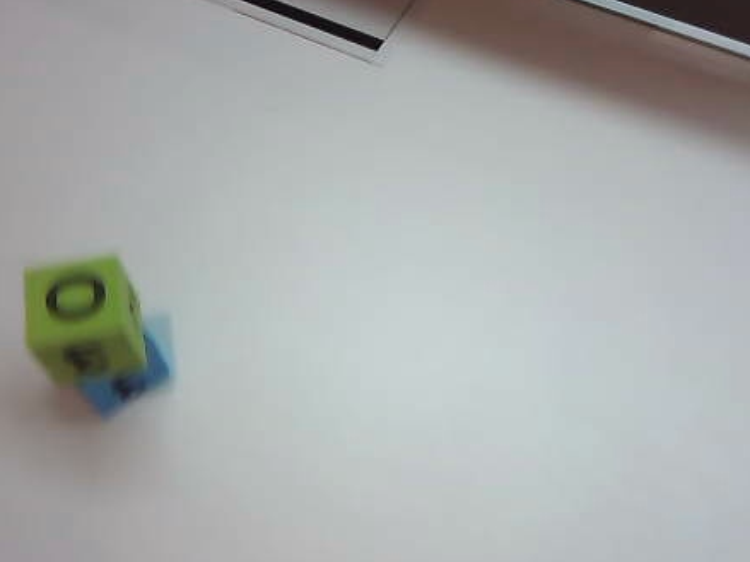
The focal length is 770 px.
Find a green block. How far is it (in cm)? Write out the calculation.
Pixel: (84, 325)
Endpoints: (72, 261), (92, 378)
Size in pixels = sqrt((92 - 72)^2 + (378 - 261)^2) = 119 px
Real size ≈ 6.5 cm
Depth = focal length * real size / size in pixels = 770 * 6.5 / 119 = 42.1 cm
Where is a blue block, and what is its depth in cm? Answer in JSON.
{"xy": [106, 393], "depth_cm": 46.8}
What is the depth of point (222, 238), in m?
0.560
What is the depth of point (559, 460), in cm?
48.9
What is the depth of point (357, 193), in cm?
58.3
